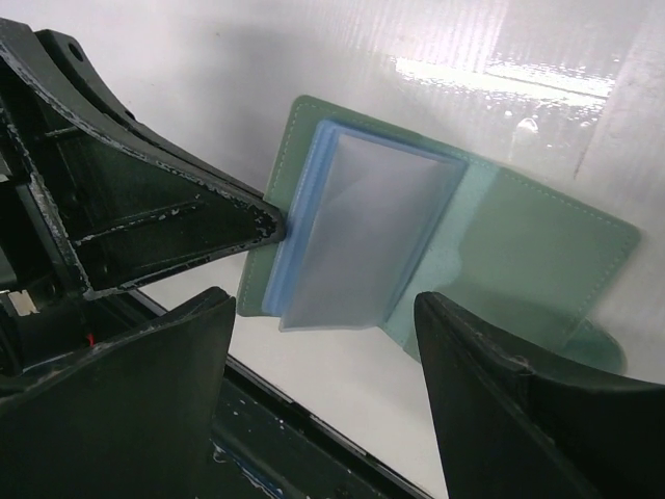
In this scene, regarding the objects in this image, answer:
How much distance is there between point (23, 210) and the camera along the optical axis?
14.4 cm

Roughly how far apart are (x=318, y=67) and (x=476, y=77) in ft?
0.278

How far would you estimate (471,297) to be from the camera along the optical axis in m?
0.197

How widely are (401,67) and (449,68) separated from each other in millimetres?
23

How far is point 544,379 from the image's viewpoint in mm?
65

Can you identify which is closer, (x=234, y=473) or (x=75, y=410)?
(x=75, y=410)

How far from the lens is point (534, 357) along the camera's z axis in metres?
0.082

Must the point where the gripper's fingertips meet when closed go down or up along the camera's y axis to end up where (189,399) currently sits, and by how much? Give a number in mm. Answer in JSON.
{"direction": "down", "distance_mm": 21}

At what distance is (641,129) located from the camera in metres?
0.151

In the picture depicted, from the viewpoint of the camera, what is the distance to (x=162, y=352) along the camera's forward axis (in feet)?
0.286

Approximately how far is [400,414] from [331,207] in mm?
132

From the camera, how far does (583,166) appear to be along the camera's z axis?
0.163 metres

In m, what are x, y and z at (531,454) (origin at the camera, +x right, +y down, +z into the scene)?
(0.033, 0.034, 0.065)

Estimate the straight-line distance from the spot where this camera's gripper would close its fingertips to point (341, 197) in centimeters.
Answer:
4.4

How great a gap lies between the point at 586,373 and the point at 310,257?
4.72 inches

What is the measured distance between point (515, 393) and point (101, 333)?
40.0 centimetres

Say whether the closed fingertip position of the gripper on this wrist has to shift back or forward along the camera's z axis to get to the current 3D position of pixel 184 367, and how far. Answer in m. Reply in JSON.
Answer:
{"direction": "back", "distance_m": 0.049}

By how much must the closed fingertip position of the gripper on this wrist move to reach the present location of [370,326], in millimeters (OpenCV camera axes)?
(24, 24, 68)

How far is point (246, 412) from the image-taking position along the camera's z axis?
30.0 cm

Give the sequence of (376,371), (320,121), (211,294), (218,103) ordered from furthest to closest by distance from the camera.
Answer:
(218,103) > (376,371) > (320,121) > (211,294)

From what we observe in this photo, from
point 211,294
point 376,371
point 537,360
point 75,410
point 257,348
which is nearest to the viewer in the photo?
point 75,410

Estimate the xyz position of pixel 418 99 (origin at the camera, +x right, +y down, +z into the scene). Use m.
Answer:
(0.042, -0.070, 0.194)

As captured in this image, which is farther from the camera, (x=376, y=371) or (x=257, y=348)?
(x=257, y=348)

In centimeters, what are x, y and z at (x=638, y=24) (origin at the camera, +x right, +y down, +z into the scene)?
(11.2, -8.1, 14.7)

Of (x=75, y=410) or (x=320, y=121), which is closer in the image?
(x=75, y=410)

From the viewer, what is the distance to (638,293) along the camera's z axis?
160mm

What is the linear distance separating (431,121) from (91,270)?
160 millimetres
